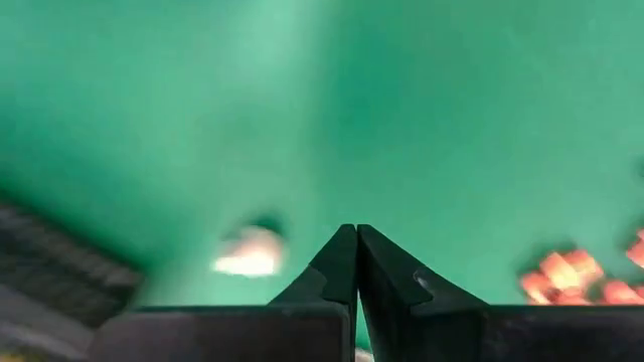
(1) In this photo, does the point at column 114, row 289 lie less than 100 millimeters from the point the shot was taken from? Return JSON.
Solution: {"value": false}
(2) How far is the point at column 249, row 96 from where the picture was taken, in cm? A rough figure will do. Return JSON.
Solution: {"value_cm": 13}
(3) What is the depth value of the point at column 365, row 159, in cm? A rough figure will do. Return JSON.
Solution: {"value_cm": 14}
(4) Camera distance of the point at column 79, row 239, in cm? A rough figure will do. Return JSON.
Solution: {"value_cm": 16}
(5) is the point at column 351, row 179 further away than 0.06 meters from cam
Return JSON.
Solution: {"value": true}
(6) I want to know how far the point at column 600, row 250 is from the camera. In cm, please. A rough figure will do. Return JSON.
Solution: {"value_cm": 16}
